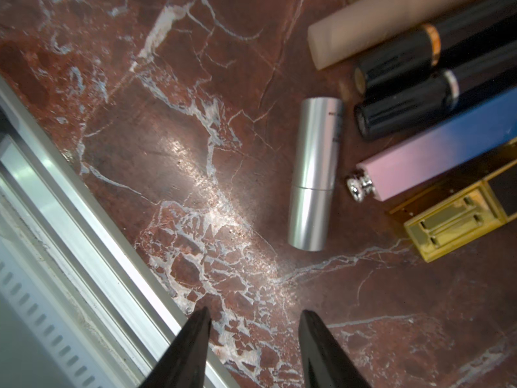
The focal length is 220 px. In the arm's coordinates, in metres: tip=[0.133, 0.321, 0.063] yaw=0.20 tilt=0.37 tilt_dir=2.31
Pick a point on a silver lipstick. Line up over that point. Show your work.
Silver lipstick: pixel (315, 174)
Going straight down, the gripper lands at: (269, 262)
Offset right in the image ≈ 0.025 m
Offset up in the image ≈ 0.057 m
Image right, in the arm's axes = (cos(yaw), sin(yaw)) = (cos(0.20), sin(0.20)) = (0.980, 0.199)
Image up, in the arm's axes = (-sin(yaw), cos(yaw)) = (-0.199, 0.980)
Move = offset right × image right + offset up × image up = 0.025 × (0.980, 0.199) + 0.057 × (-0.199, 0.980) = (0.013, 0.061) m
Goal = tip + move = (0.133, 0.321) + (0.013, 0.061) = (0.146, 0.382) m
Length of the move = √(0.013² + 0.061²) = 0.062 m
Lined up already (within 0.02 m)? 0.062 ≥ 0.02, so no
